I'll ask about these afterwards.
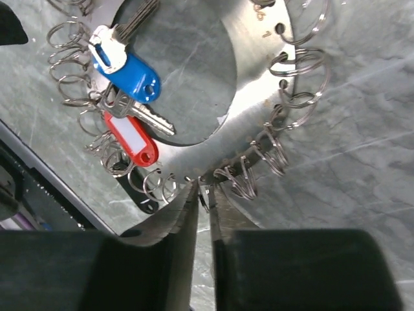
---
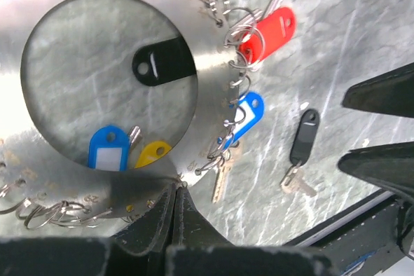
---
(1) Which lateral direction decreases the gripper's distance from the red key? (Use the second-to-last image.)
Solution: left
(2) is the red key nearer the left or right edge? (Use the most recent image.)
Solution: right
